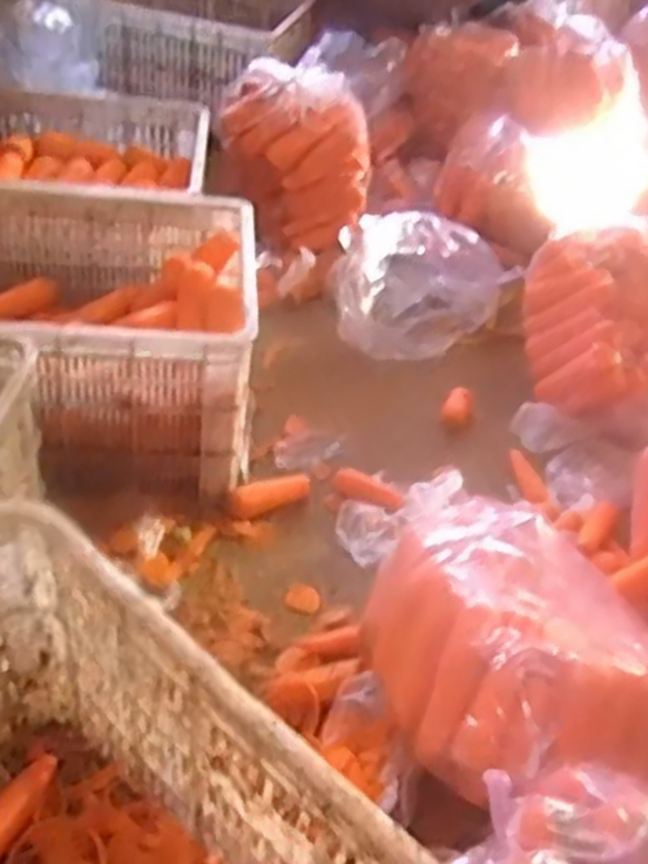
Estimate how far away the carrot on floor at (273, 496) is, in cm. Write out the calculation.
Endpoints: (227, 508), (311, 482)
Actual span ≈ 11.1 cm
Span in the image = √((311 - 227)² + (508 - 482)²) = 88 px
Focal length ≈ 900 px
Distance from the camera = focal length × actual span / span in the image = 900 × 11.1 / 88 = 113.5 cm
